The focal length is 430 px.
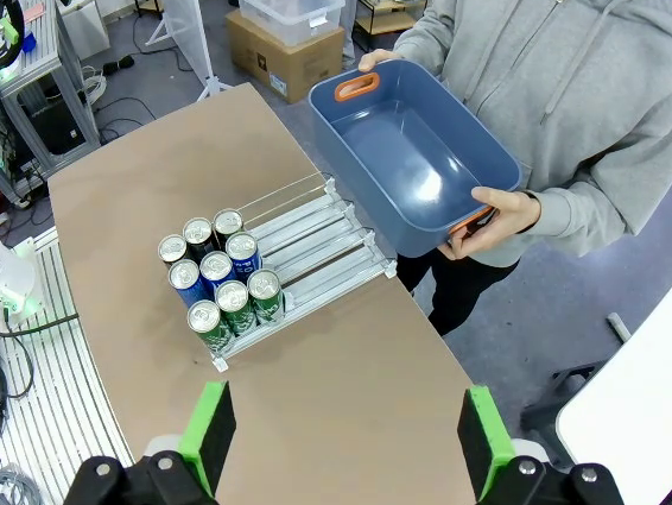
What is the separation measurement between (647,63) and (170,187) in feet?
3.024

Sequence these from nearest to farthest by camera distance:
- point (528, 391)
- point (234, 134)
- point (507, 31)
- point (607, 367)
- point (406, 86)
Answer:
1. point (507, 31)
2. point (406, 86)
3. point (607, 367)
4. point (234, 134)
5. point (528, 391)

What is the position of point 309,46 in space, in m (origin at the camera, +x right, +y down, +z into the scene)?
(-0.133, -1.030, 1.971)

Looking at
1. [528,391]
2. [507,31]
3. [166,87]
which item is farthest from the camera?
[166,87]

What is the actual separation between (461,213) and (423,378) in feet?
1.002

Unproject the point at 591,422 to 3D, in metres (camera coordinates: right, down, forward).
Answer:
(0.510, 0.330, 0.693)

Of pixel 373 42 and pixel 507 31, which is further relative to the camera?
pixel 373 42

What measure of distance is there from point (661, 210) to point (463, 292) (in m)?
1.994

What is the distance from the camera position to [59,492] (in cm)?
68.9

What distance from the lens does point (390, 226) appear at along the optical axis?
581mm

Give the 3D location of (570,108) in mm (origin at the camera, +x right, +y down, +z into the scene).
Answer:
(330, -208, 519)

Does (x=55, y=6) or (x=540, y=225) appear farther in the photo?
(x=55, y=6)

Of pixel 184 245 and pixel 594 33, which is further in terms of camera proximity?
pixel 184 245

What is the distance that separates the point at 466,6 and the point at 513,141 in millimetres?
234

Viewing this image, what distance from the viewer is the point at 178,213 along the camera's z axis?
2.859ft

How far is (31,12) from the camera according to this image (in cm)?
164.0

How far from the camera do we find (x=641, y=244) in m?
1.973

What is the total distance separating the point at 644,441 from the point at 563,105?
702 millimetres

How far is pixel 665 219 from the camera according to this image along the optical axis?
2078 mm

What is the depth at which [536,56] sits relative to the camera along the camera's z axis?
51.9 cm

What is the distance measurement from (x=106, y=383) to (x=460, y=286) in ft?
2.812

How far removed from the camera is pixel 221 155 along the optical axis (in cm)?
95.1

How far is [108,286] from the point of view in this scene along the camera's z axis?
0.784 metres
